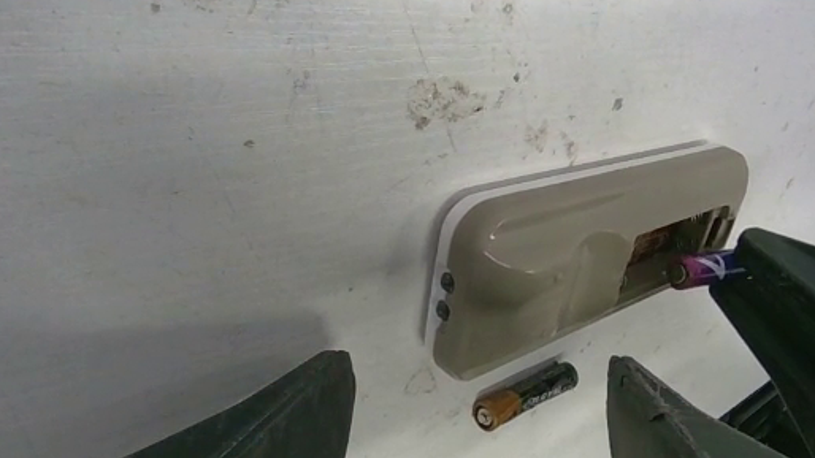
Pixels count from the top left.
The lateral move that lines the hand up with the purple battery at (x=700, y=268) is 65 mm to the right.
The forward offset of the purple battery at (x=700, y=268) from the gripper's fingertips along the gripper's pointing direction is 56 mm.
